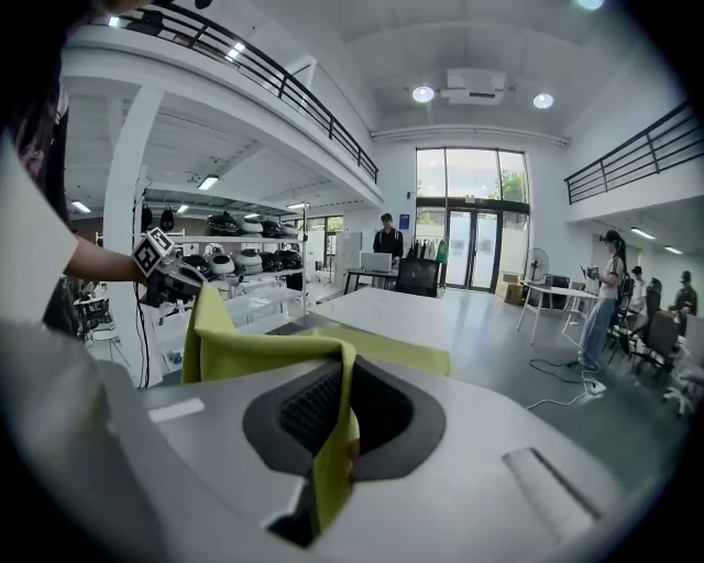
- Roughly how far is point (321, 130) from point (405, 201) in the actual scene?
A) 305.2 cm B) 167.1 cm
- A)
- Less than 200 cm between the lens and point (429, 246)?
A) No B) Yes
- A)
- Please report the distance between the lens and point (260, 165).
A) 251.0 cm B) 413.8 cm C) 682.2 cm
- A)
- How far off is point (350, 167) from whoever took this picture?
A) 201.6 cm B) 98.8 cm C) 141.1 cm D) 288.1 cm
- D)
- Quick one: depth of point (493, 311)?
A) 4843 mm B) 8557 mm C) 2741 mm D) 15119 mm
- C)
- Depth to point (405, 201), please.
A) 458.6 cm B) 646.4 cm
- A)
